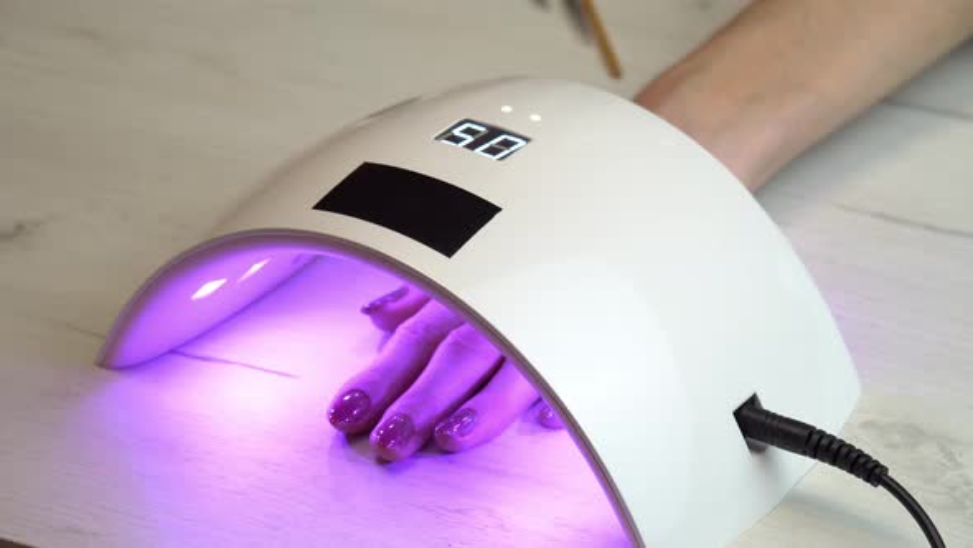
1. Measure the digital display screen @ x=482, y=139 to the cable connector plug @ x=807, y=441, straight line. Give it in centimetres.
11.7
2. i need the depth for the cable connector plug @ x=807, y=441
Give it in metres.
0.580
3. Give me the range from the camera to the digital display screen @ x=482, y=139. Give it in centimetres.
59.4
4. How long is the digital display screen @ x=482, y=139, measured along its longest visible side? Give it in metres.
0.024
